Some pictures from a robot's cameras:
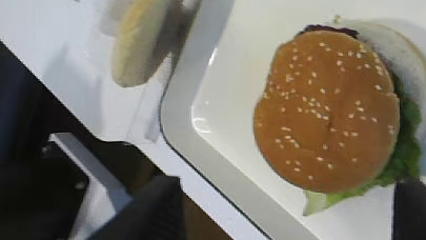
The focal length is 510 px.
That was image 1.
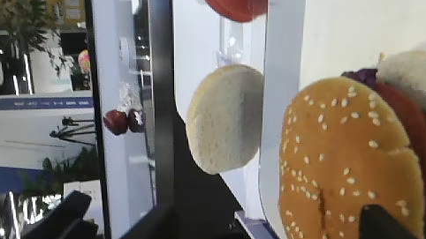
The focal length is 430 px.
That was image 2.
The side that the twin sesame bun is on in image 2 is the right.
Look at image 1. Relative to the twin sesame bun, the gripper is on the left.
